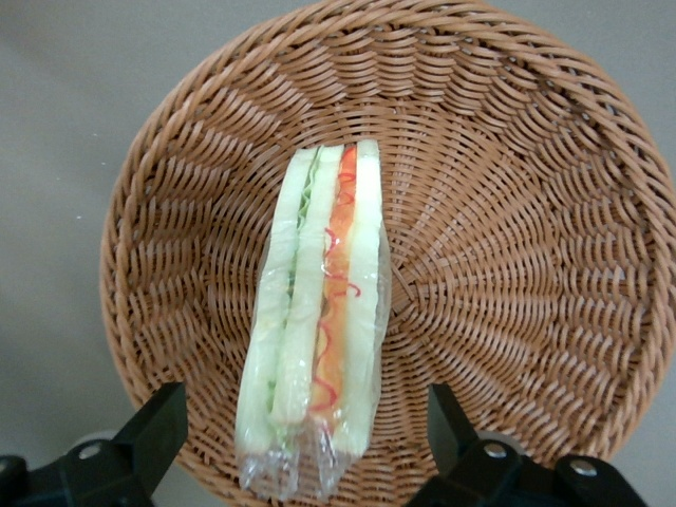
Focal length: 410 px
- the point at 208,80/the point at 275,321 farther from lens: point at 208,80
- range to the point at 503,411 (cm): 25.7
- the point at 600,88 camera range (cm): 18.0
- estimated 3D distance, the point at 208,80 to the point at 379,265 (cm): 11.6
